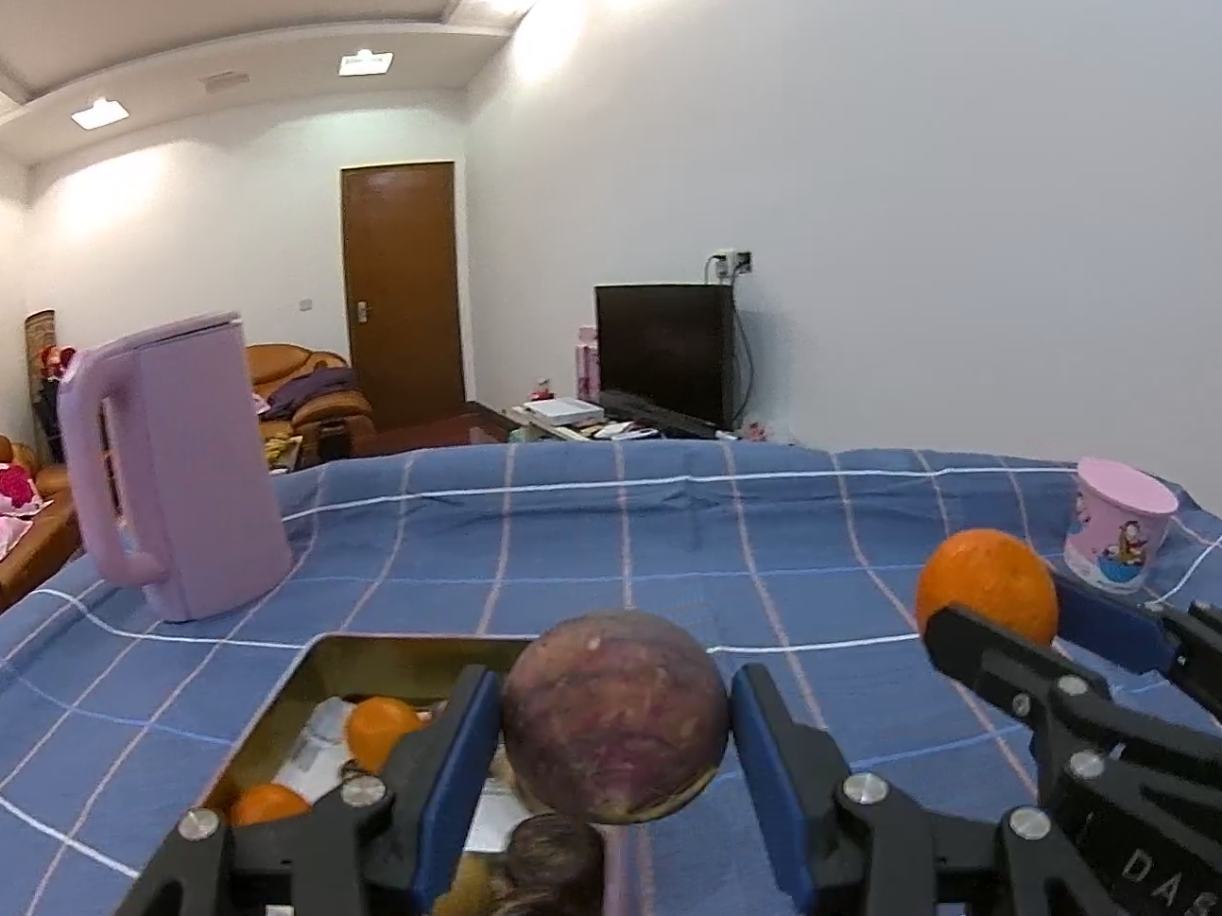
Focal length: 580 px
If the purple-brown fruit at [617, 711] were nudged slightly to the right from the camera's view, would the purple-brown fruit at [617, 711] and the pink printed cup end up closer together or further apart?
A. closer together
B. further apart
A
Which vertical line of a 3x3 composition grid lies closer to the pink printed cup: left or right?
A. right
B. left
A
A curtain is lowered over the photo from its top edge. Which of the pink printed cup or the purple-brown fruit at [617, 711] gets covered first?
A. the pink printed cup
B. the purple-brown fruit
A
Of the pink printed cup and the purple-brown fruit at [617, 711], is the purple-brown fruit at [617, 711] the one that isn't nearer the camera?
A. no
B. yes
A
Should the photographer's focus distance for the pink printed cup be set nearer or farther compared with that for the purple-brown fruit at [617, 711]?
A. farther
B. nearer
A
